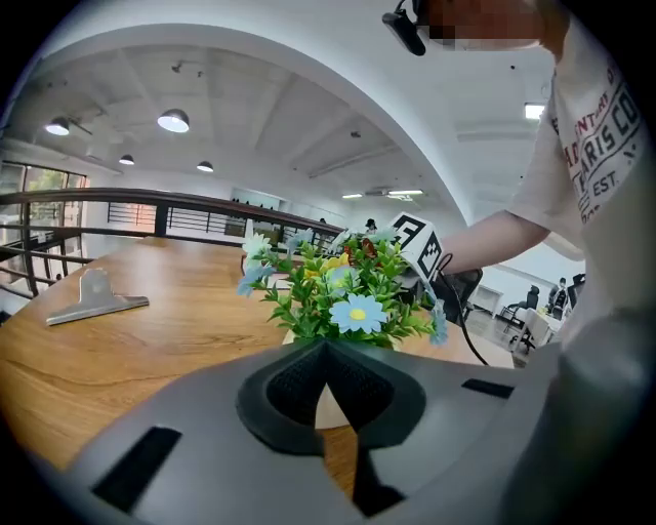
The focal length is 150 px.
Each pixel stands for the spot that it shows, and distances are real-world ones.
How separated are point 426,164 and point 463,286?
5.054 feet

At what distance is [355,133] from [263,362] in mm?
3248

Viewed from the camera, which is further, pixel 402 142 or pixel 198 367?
pixel 402 142

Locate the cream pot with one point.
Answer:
[330,405]

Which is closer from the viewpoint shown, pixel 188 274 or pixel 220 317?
pixel 220 317

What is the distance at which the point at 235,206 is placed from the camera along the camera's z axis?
2.379ft

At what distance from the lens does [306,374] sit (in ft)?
0.261

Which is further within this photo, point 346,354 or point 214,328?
point 214,328

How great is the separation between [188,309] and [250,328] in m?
0.115

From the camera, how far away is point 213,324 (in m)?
0.195

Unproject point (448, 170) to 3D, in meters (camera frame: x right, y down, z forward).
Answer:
(1.925, -1.447, 1.824)

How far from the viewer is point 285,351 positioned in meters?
0.081

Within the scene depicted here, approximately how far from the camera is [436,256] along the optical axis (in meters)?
0.195

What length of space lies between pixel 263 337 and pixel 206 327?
87 mm

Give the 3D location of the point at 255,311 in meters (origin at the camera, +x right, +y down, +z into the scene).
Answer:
(-0.128, 0.089, 0.266)

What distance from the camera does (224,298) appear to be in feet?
0.889

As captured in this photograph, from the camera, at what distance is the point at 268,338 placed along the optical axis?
208 millimetres

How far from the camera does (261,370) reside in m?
0.062

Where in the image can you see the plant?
[347, 298]
